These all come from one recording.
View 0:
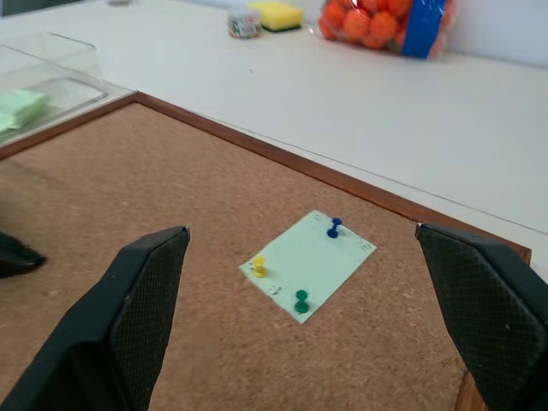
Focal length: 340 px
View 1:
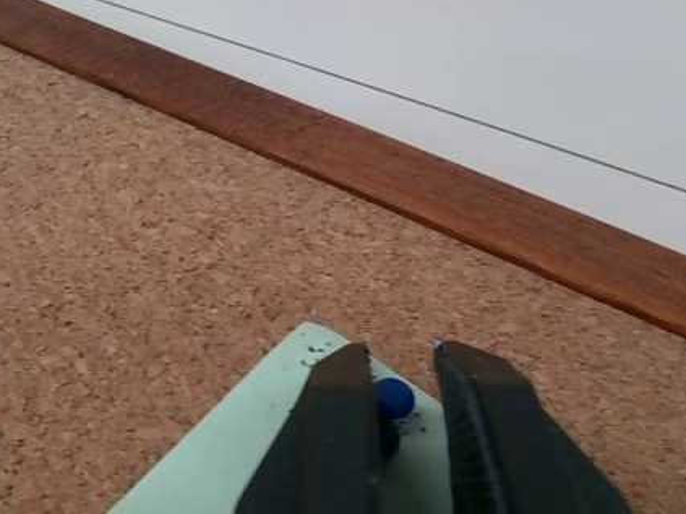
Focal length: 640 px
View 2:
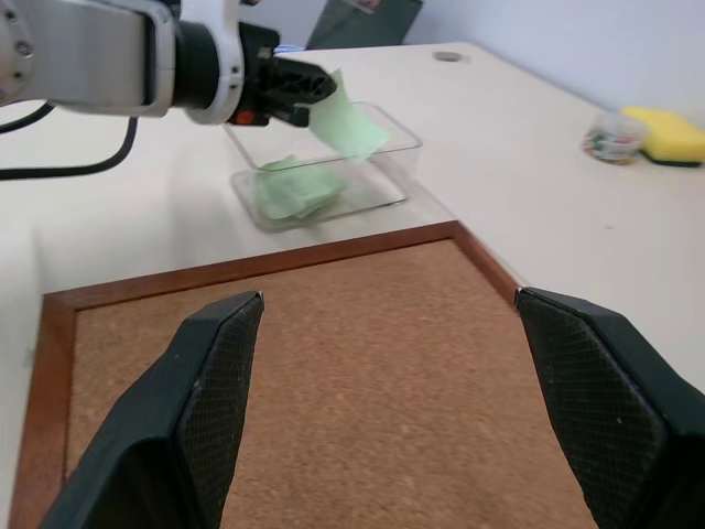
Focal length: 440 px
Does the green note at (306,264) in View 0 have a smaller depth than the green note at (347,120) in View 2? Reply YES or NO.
YES
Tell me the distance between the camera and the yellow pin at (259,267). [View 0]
0.199 m
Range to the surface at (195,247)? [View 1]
0.122 m
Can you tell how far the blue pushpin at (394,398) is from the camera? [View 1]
0.091 m
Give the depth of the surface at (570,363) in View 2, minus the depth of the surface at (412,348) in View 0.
-0.087 m
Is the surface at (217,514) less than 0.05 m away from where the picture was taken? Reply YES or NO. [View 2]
NO
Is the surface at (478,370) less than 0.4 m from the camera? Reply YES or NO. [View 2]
YES
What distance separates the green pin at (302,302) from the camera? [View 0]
0.182 m
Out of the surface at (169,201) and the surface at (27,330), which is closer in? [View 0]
the surface at (27,330)
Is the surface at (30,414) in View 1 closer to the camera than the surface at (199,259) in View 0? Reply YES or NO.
YES
